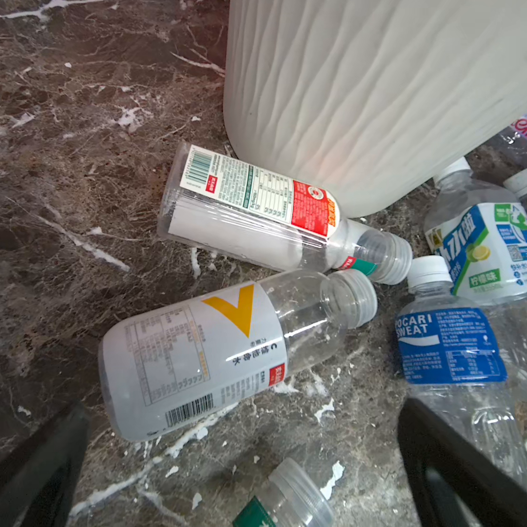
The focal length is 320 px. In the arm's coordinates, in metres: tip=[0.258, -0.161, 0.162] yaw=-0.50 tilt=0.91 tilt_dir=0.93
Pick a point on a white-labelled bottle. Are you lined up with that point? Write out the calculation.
White-labelled bottle: at (188, 357)
Where the gripper would land if lowered vertically: (207, 405)
Offset right in the picture ~ -0.012 m
Offset up in the picture ~ 0.023 m
Picture right, in the arm's axes = (cos(yaw), sin(yaw)) = (cos(-0.50), sin(-0.50)) = (0.878, -0.479)
Picture up, in the arm's axes = (-sin(yaw), cos(yaw)) = (0.479, 0.878)
Move = offset right * picture right + offset up * picture up = -0.012 * (0.878, -0.479) + 0.023 * (0.479, 0.878) = (0.000, 0.026) m
Target = tip + move = (0.258, -0.161) + (0.000, 0.026) = (0.258, -0.135) m
Length of the move = sqrt(0.000**2 + 0.026**2) = 0.026 m
Lined up (within 0.02 m)? 0.026 >= 0.02, so no
